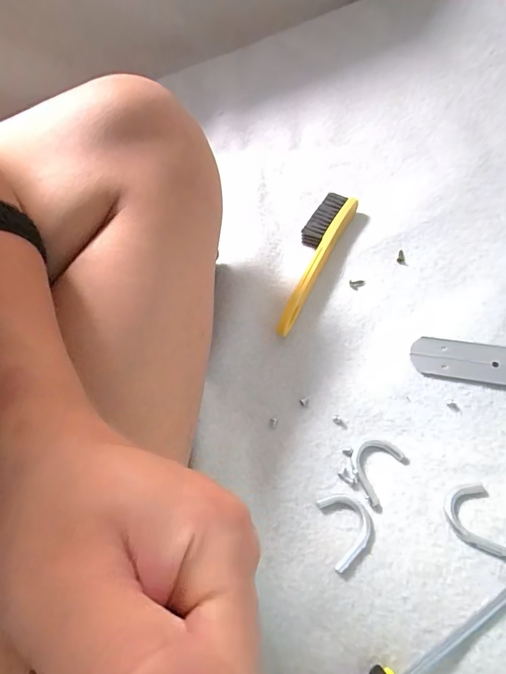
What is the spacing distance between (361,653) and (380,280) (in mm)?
282

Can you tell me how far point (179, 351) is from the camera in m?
0.245

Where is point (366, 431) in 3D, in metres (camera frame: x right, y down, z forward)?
(0.085, 0.071, 0.291)

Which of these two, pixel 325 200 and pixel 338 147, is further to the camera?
pixel 338 147

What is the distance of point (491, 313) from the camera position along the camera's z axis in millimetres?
336

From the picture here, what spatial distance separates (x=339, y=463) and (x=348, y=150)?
35.8 centimetres

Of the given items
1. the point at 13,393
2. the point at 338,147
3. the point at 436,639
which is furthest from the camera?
the point at 338,147

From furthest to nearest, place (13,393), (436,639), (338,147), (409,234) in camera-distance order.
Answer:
(338,147)
(409,234)
(436,639)
(13,393)

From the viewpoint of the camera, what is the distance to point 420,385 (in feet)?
1.005

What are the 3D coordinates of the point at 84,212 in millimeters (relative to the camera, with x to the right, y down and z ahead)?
(-101, -75, 234)

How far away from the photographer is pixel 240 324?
0.341 metres

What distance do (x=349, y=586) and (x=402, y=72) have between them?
25.22 inches

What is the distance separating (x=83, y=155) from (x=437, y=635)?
1.150 ft

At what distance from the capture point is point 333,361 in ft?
1.061

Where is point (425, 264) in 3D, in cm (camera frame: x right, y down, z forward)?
(16.6, -7.0, 37.4)

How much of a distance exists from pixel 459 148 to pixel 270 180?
225mm

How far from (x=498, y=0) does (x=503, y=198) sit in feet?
1.271

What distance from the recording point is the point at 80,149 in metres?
0.234

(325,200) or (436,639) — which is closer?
(436,639)

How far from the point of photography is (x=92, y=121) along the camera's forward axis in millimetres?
236

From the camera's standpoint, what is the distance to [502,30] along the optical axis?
55.0 cm

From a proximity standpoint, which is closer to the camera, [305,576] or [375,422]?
[305,576]

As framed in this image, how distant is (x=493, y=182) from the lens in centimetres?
42.7
